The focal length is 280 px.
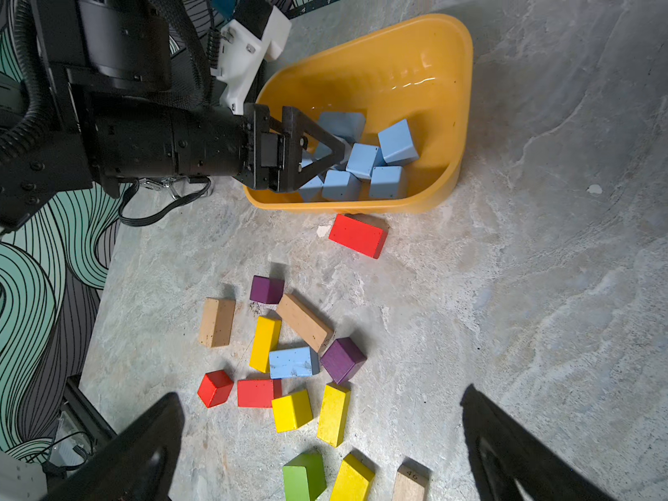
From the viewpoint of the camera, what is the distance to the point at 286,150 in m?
0.241

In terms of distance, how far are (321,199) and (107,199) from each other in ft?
2.008

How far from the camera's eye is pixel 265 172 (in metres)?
0.241

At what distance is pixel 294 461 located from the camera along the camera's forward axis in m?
0.294

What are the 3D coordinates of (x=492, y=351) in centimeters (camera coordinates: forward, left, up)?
(24.8, -13.2, -7.9)

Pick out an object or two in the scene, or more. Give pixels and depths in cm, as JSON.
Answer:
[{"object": "purple cube", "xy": [342, 360], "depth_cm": 27.7}]

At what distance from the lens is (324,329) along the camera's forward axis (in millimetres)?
311

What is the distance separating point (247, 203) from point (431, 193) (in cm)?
27.9

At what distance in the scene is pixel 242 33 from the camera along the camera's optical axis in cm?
22.3

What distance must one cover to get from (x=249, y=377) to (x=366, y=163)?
0.287m

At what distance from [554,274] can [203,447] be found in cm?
44.6

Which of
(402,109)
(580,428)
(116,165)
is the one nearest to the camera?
(116,165)

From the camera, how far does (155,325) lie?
47.2cm

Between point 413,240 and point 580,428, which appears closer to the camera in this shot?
point 580,428

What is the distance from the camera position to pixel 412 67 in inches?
11.93

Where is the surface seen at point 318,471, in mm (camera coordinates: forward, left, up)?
(290, 17, -211)

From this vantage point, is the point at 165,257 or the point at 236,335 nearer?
the point at 236,335

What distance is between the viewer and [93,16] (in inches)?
5.36
